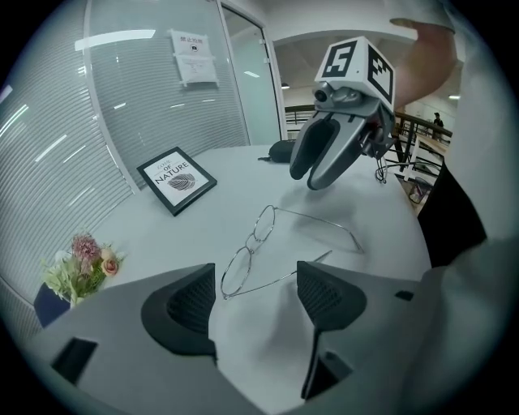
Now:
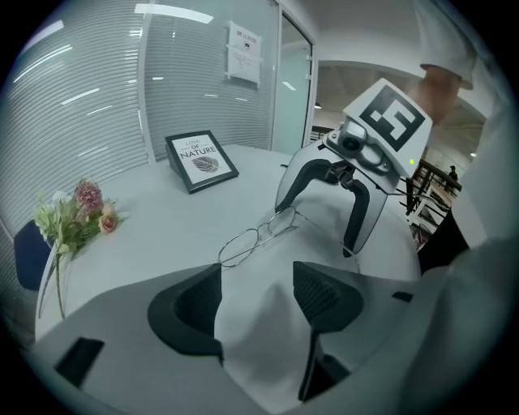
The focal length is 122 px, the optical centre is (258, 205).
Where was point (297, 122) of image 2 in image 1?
[268, 108]
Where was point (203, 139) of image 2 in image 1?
[173, 157]
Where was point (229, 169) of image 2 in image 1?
[206, 180]
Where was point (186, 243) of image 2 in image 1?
[180, 268]
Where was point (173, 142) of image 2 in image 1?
[145, 170]
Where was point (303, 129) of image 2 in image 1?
[276, 113]
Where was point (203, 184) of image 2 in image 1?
[185, 202]
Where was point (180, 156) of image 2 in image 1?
[155, 182]
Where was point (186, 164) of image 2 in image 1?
[163, 189]
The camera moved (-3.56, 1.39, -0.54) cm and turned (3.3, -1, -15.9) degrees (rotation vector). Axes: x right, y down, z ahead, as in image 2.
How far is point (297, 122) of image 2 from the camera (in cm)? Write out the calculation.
In image 1: (268, 108)
Lens distortion: too large to triangulate
Depth by eye ≈ 155.9 cm
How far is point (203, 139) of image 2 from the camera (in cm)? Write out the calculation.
In image 1: (173, 157)
Lens distortion: too large to triangulate
Depth by eye ≈ 34.9 cm
